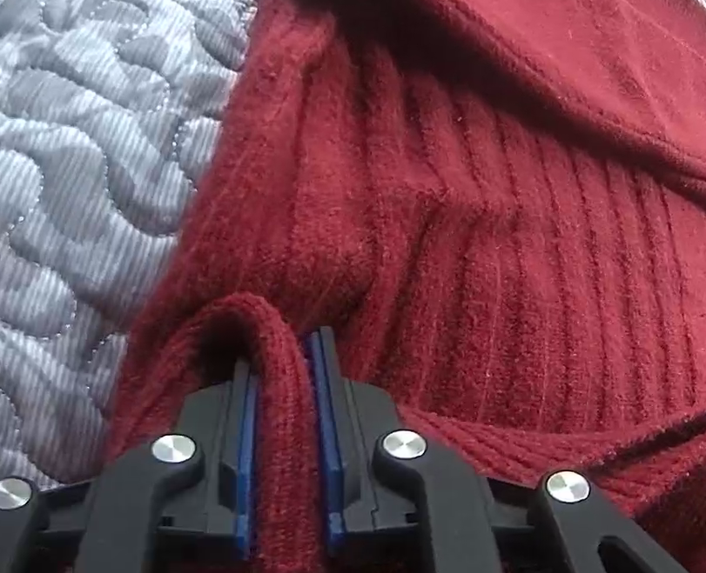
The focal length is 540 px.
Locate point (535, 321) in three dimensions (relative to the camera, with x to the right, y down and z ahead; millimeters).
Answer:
(62, 13, 175)

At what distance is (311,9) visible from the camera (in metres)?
0.162

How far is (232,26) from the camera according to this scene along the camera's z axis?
0.512 feet

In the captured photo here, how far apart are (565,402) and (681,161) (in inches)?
6.69

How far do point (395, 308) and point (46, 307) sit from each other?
0.293 ft

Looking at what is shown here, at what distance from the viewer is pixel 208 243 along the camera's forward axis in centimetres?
11.6

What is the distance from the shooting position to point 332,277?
0.132 metres

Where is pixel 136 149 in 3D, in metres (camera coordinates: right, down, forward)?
(-0.054, -0.033, 0.122)

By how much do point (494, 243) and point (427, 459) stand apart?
11.0 centimetres

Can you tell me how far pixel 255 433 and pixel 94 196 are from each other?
67 mm

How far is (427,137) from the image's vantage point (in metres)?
0.173

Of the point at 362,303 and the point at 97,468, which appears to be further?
the point at 362,303

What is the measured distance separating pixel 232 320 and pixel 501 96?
15.5 cm

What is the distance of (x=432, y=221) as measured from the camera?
0.159 metres

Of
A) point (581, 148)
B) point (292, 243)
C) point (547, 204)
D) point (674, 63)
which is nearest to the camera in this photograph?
point (292, 243)

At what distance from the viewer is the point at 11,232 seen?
10.1 centimetres

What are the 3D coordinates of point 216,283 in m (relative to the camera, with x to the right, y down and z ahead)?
(-0.030, 0.000, 0.116)

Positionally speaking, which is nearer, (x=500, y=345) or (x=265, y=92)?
(x=265, y=92)

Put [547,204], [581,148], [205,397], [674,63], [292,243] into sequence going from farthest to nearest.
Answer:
1. [674,63]
2. [581,148]
3. [547,204]
4. [292,243]
5. [205,397]

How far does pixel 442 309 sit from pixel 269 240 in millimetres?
58

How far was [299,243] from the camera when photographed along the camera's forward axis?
12.8cm

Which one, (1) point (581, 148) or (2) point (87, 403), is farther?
(1) point (581, 148)

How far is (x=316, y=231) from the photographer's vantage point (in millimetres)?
132
